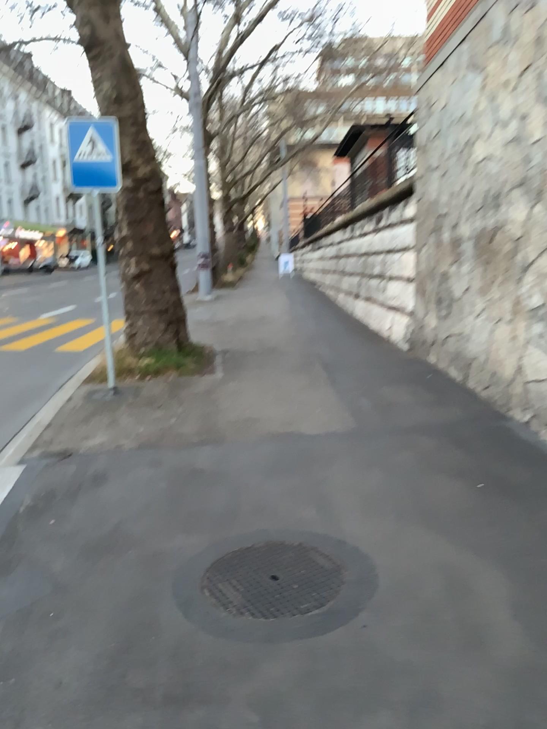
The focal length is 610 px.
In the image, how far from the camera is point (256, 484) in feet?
13.0

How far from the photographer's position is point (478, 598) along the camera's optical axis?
259 centimetres

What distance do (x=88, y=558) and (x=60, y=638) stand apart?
0.63m

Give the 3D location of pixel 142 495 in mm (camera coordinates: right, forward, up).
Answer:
(-826, 3869, -884)

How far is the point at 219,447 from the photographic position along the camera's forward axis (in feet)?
15.5

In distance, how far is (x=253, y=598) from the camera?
2.68m

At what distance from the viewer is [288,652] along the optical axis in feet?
7.59

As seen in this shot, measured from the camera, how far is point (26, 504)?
3.84 meters

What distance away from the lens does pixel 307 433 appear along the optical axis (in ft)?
16.0

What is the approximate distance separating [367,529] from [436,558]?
1.41 ft

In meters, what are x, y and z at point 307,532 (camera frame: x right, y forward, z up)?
(0.19, 3.26, -0.94)

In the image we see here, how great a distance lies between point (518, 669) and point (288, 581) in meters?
1.03

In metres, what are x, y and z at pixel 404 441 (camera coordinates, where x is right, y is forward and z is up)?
(0.98, 4.51, -0.63)

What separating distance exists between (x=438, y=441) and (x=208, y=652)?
104 inches

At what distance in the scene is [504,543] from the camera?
3.02 metres

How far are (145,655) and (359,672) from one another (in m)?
0.82

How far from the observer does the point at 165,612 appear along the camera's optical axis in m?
2.62
